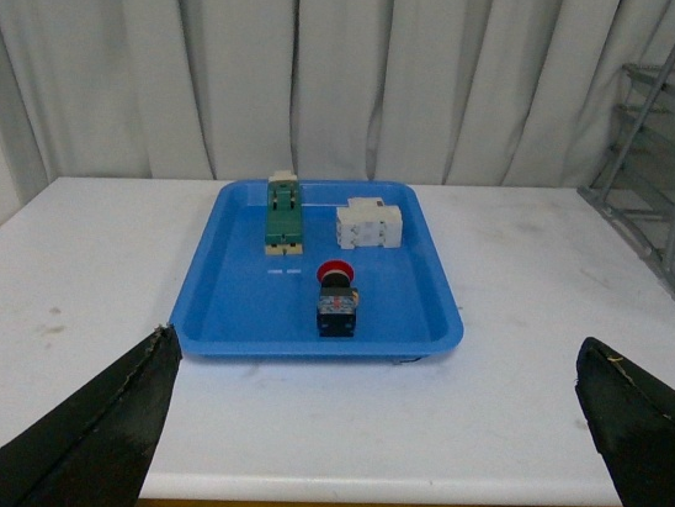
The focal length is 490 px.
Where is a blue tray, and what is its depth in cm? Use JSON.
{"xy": [245, 302], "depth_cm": 51.7}
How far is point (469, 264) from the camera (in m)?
0.585
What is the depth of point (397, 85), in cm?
65.3
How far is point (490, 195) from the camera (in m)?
0.736
